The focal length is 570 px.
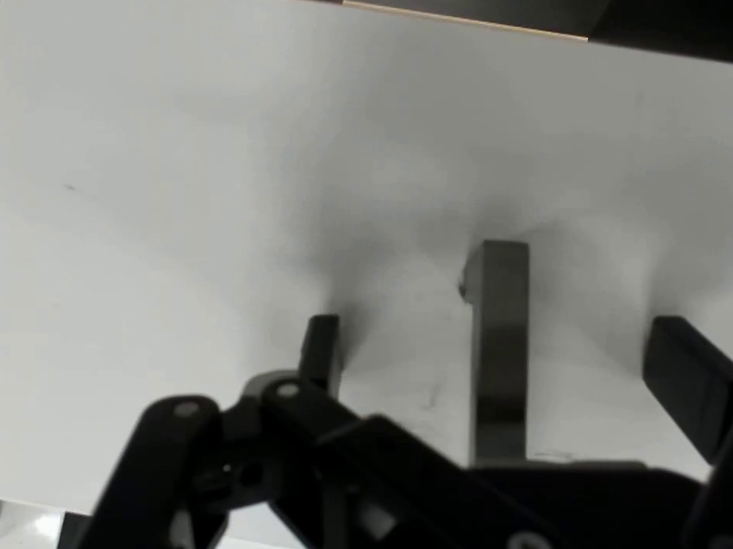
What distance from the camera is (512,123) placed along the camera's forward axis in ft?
0.566

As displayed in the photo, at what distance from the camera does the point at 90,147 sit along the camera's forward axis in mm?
181

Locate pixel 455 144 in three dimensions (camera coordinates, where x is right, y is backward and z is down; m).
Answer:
(0.027, -0.174, -0.040)

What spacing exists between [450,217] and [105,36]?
12.1 centimetres

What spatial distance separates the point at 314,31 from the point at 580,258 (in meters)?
0.107

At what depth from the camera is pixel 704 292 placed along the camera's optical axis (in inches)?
6.59

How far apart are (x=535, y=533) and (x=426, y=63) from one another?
0.142m

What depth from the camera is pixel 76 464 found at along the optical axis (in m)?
0.174

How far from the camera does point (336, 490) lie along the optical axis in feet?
0.308

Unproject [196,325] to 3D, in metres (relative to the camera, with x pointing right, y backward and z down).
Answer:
(-0.051, -0.176, 0.016)

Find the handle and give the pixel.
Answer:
[502, 346]

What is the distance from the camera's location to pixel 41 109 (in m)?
0.183

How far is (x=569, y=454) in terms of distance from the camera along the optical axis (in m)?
0.167

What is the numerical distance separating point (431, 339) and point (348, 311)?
27 millimetres

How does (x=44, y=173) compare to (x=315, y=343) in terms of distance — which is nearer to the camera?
(x=315, y=343)

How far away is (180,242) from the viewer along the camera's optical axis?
178mm

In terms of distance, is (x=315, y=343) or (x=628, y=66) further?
(x=628, y=66)
